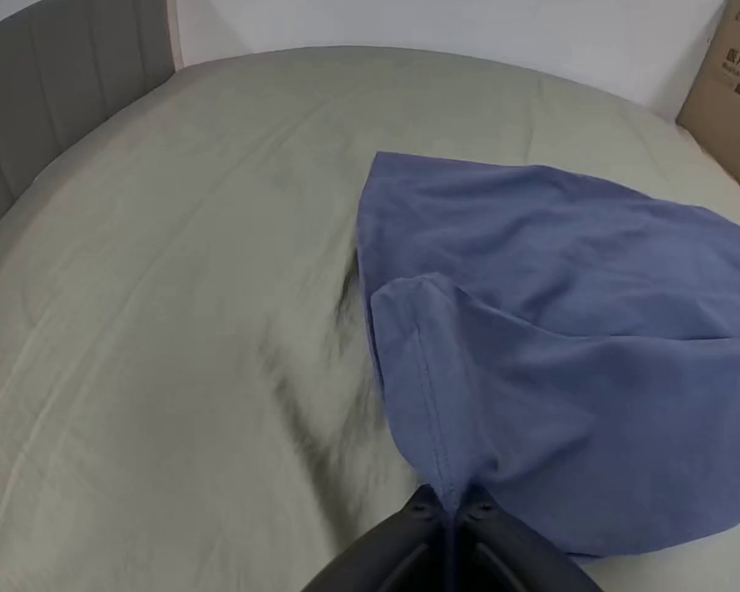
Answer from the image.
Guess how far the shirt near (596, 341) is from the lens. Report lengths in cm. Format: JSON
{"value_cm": 16.7}
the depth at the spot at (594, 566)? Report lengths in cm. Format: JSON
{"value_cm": 10.7}
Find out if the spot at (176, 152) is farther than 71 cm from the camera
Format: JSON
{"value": false}
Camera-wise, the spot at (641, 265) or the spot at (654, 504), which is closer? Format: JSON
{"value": "spot at (654, 504)"}
